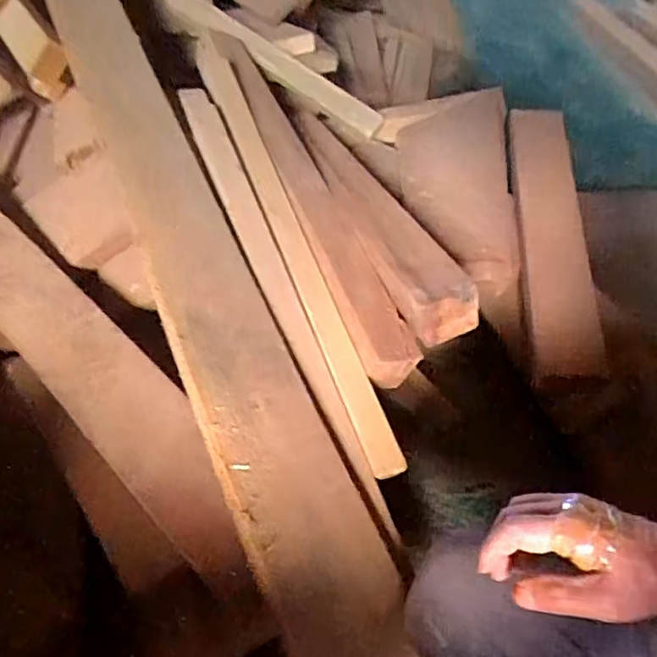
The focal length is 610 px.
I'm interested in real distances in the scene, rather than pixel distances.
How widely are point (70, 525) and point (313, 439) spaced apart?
313mm

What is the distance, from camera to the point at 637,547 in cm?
41.1

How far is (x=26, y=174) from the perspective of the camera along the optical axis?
1.093m

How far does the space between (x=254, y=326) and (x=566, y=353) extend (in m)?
0.703

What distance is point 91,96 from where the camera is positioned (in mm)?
955

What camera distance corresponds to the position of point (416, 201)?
95.3 cm

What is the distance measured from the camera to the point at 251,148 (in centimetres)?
91.9

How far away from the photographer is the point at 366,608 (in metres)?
0.558

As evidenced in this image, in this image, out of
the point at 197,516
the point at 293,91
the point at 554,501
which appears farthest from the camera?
the point at 293,91

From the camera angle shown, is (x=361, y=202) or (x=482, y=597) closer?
(x=482, y=597)

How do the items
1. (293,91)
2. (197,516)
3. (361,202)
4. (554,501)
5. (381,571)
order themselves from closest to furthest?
1. (554,501)
2. (381,571)
3. (197,516)
4. (361,202)
5. (293,91)

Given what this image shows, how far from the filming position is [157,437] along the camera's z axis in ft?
2.283

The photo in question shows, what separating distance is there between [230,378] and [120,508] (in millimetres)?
203

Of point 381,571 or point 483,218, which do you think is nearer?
point 381,571

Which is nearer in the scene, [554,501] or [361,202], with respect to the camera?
[554,501]

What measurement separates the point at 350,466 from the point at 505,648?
24.1 centimetres

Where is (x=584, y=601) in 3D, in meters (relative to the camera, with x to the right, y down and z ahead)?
(0.172, 0.183, 0.410)

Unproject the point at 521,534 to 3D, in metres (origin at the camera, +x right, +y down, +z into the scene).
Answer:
(0.136, 0.145, 0.430)

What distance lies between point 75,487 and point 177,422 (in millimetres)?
160

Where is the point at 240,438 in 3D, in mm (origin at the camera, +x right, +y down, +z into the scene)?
(-88, 110, 616)

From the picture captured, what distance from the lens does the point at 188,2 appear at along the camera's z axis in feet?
3.765

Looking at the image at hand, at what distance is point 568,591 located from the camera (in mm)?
413

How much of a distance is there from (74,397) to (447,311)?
0.454 metres
